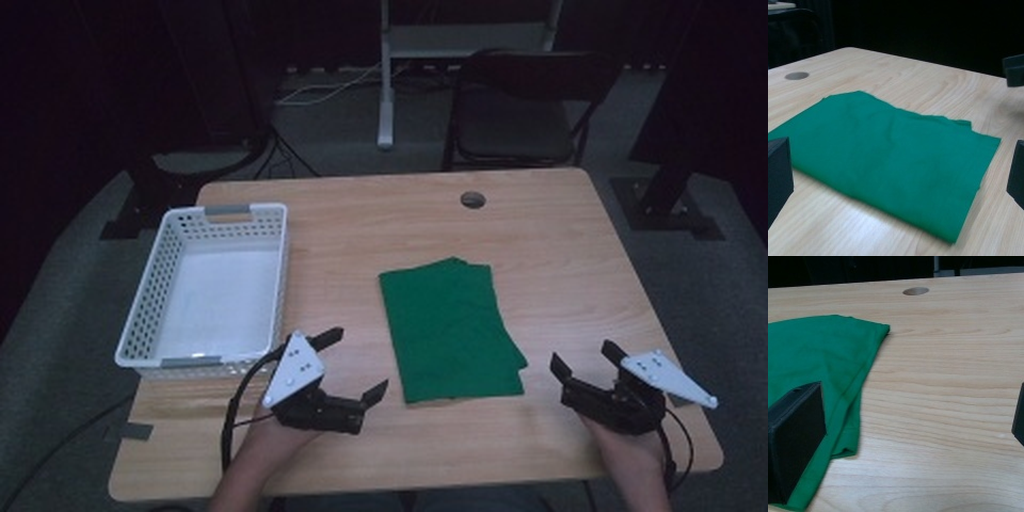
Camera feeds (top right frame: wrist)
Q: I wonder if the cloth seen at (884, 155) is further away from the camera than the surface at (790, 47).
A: no
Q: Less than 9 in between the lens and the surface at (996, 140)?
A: no
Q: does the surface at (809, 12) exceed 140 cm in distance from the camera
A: no
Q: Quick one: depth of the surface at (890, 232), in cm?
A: ~18.6 cm
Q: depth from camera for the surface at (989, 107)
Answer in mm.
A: ~382 mm
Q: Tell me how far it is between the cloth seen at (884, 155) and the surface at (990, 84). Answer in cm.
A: ~30.5 cm
